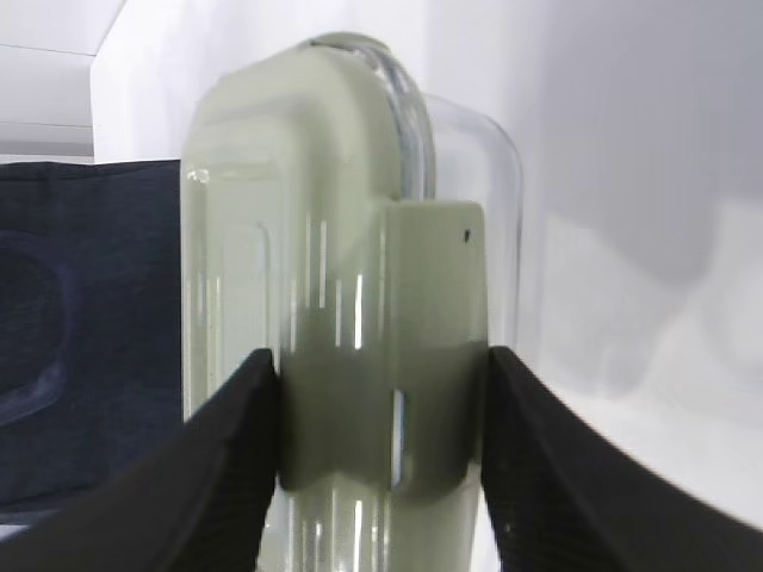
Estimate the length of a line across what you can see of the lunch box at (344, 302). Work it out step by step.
Actual size ≈ 10.9 cm
Opposite edges: (184, 302), (515, 302)
Size in pixels = 515 - 184 = 331 px
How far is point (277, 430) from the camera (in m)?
0.11
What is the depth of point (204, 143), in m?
0.15
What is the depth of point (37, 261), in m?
0.37
